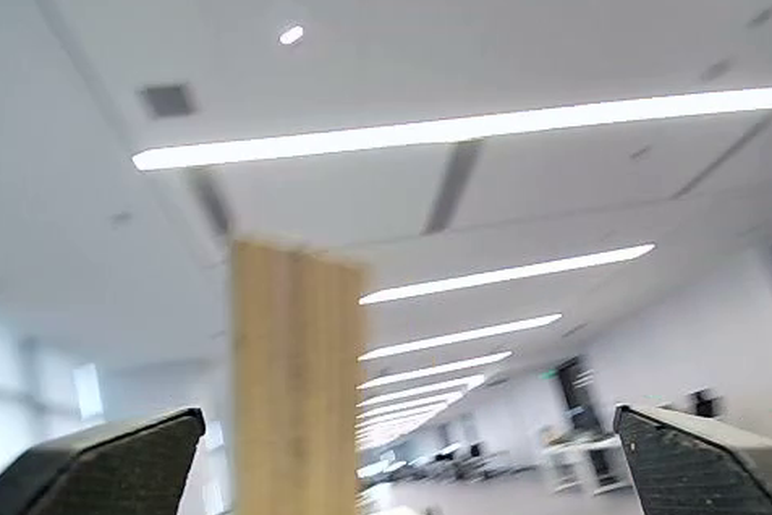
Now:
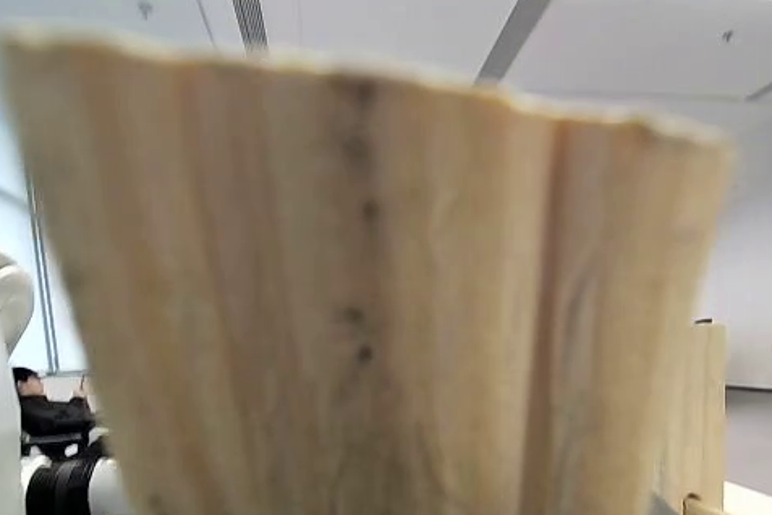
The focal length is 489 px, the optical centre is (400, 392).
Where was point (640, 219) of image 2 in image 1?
moved
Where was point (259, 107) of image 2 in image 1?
moved
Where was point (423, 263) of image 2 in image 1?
moved
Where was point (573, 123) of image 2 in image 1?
moved
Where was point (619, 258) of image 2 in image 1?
moved
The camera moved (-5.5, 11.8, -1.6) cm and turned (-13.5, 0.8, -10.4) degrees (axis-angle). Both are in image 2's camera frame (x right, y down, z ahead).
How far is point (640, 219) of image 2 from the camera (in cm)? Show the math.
In image 1: it moved, so can't triangulate
Depth by eye ≈ 4.3 cm
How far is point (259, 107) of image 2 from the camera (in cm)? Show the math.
In image 1: it moved, so can't triangulate
Depth by eye ≈ 3.8 cm
